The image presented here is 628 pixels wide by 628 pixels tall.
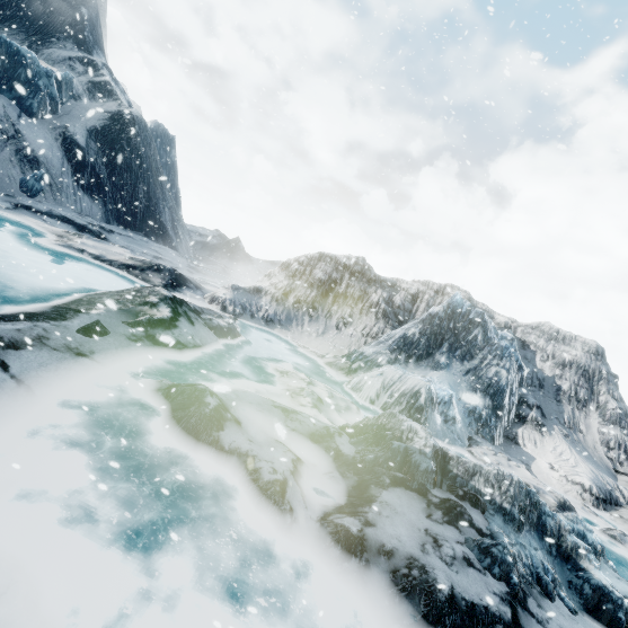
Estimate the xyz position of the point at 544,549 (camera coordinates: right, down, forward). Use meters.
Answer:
(3.77, 3.88, 6.07)

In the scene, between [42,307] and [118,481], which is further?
[42,307]

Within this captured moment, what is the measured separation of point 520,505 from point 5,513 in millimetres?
7280

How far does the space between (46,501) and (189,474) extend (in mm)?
1782

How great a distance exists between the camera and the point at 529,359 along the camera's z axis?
18471 mm

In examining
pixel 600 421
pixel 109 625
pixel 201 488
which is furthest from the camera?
pixel 600 421

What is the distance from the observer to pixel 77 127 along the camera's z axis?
29251 millimetres

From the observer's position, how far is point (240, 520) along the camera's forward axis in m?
4.56

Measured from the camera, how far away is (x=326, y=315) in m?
19.1

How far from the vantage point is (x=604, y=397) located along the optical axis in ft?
55.2

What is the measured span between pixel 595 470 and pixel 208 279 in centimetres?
2288

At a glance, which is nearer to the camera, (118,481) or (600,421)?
(118,481)

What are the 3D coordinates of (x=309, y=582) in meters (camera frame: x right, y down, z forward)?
(-0.06, 3.10, 4.12)

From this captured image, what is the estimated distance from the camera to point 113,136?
31.3 m

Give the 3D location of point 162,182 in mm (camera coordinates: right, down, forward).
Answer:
(-15607, -13542, 36554)

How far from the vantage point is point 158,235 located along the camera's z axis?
109ft

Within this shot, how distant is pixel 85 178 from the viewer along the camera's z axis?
92.1ft

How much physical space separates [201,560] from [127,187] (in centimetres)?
3428

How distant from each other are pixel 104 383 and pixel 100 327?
1.82m

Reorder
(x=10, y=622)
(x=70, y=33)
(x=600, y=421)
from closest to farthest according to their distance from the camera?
1. (x=10, y=622)
2. (x=600, y=421)
3. (x=70, y=33)

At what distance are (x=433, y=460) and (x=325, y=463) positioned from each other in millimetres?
1965

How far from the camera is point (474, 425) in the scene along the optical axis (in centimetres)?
1313

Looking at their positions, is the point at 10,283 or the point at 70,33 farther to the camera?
the point at 70,33
